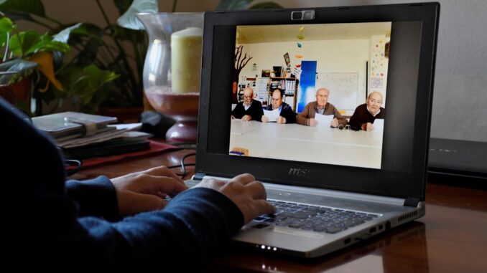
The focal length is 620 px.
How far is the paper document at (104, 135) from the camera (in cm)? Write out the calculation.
Edges: (58, 145), (148, 134)
Actual size ≈ 19.4 cm
Size in pixels = √((148 − 58)² + (145 − 134)²) = 91 px
Distance from the camera = focal length × actual size ÷ size in pixels = 620 × 19.4 ÷ 91 = 132.2 cm
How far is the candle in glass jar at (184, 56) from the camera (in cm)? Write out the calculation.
Edges: (186, 27), (186, 93)
Actual size ≈ 15.1 cm
Size in pixels = 93 − 27 = 66 px
Distance from the camera = focal length × actual size ÷ size in pixels = 620 × 15.1 ÷ 66 = 141.8 cm
